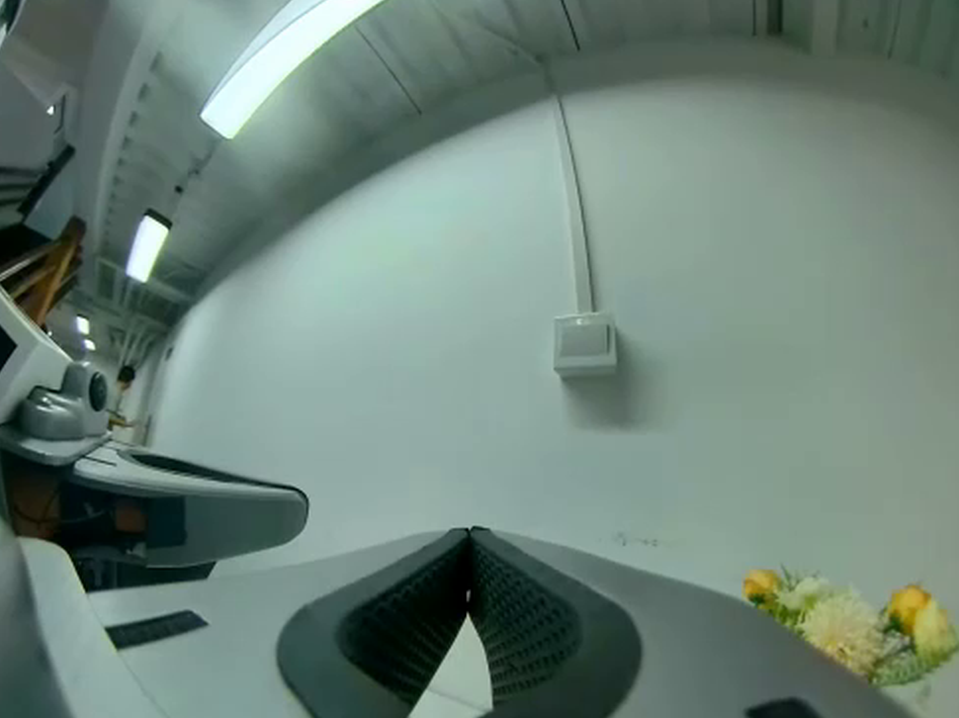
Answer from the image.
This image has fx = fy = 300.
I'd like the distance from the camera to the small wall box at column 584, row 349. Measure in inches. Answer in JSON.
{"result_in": 15.5}
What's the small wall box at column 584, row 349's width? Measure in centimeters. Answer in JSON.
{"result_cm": 8.3}
